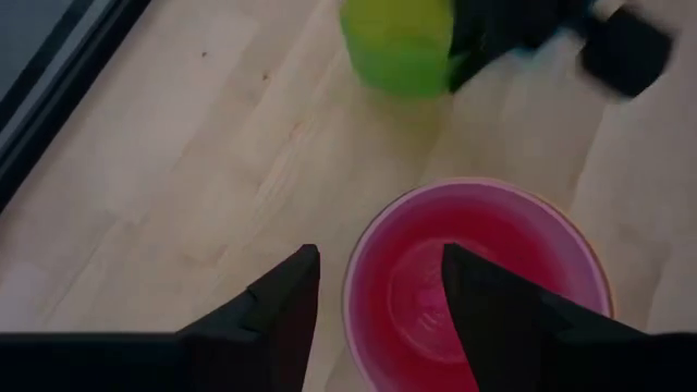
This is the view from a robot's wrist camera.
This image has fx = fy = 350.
### What lateral offset do the fingertips have to make up to be aligned with the pink bowl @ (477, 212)?
1) 0.076 metres to the left
2) 0.076 metres to the right
2)

### Determine the axial distance between the fingertips and the pink bowl.
1) 0.077 metres
2) 0.046 metres
3) 0.129 metres
4) 0.216 metres
3)

